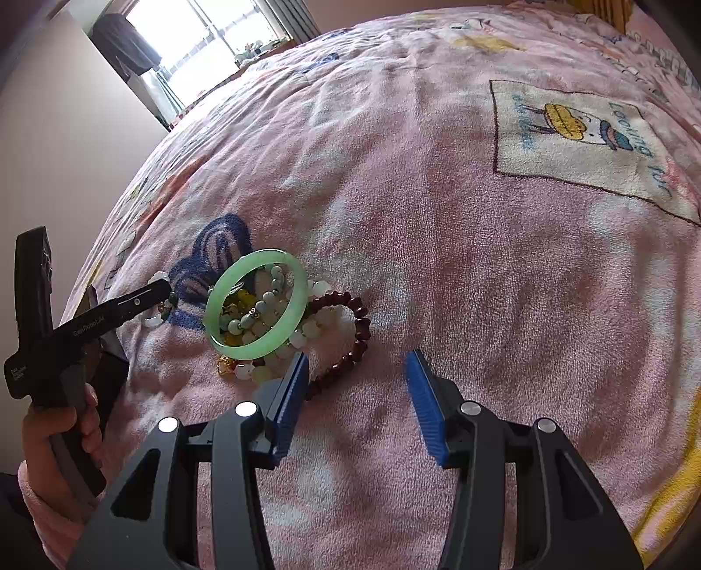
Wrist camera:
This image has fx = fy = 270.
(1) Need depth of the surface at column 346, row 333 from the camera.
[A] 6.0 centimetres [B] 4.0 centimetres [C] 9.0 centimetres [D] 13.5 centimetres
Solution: D
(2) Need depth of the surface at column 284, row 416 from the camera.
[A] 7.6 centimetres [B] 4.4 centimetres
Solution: A
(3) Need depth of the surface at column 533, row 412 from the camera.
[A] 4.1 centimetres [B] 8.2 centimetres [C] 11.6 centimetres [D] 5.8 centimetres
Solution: B
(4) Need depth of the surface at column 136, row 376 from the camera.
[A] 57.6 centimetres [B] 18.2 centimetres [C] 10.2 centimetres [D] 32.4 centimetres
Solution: B
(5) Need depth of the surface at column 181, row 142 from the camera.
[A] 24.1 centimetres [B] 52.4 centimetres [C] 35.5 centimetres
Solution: B
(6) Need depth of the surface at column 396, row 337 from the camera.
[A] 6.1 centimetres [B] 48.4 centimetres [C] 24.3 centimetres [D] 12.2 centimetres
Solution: D
